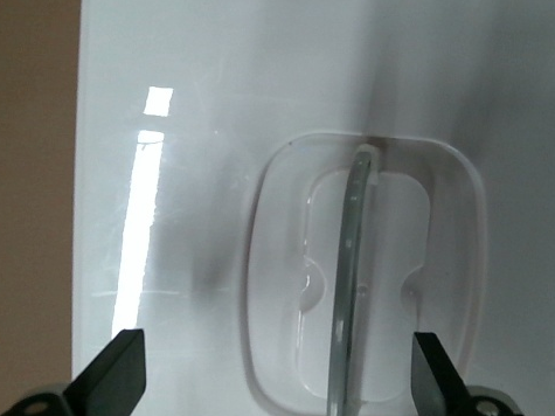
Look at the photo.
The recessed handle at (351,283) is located 1.8 in from the end effector's fingertips.
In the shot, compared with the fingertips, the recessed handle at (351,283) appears higher.
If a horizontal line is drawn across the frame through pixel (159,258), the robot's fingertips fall below it.
